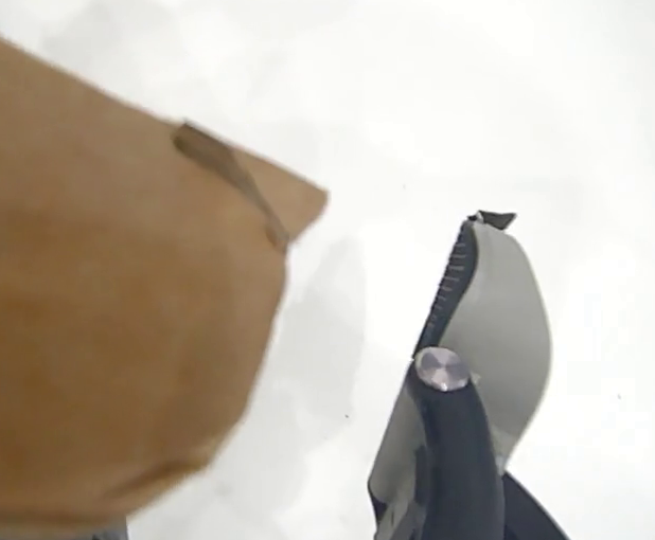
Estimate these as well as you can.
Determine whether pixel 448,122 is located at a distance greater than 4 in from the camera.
Yes
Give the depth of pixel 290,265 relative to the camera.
0.193 m
